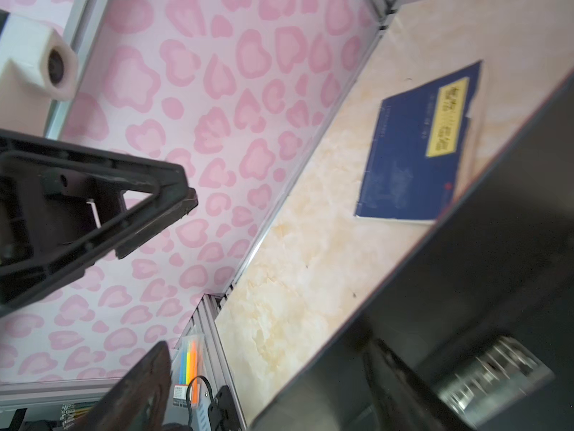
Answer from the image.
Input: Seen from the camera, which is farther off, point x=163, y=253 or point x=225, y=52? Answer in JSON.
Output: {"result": "point x=163, y=253"}
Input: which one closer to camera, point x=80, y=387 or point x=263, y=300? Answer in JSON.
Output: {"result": "point x=263, y=300"}
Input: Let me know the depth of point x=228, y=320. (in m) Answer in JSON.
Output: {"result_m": 0.516}
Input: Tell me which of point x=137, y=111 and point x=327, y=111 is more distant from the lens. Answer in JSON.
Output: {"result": "point x=327, y=111"}
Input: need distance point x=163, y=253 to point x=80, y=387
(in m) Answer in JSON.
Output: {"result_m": 0.374}
